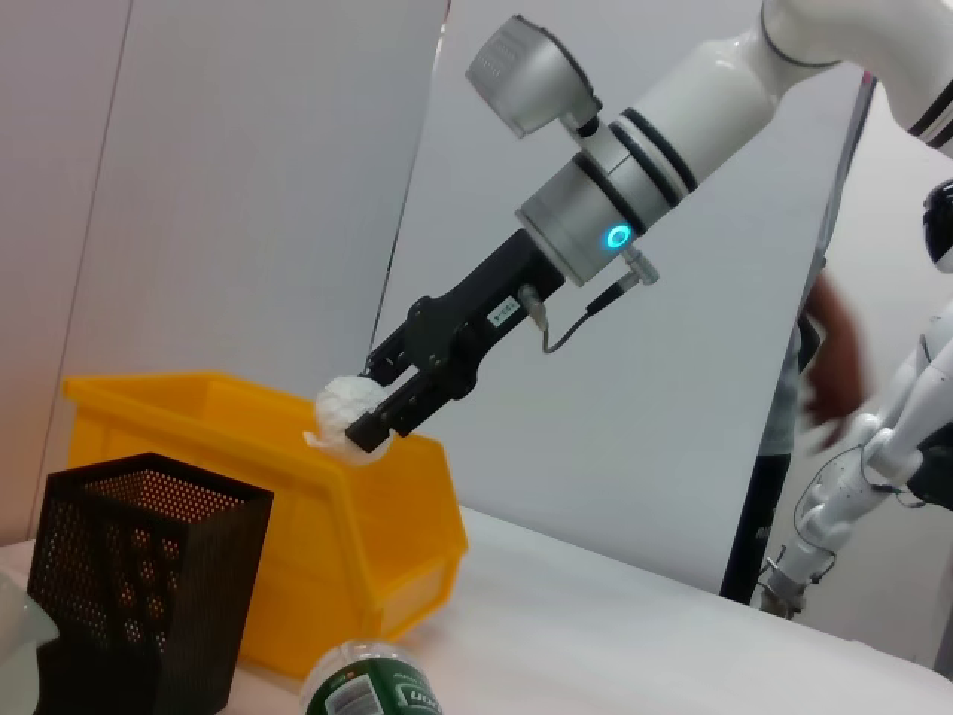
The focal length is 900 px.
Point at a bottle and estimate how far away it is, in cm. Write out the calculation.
Pixel: (362, 677)
Endpoints: (308, 677), (425, 677)
Span in pixels = 425 - 308 = 117 px
Real span ~ 5.3 cm
Depth = focal length * real span / span in pixels = 900 * 5.3 / 117 = 40.8 cm
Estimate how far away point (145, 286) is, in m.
0.632
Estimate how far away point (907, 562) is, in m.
2.320
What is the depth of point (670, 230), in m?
0.861
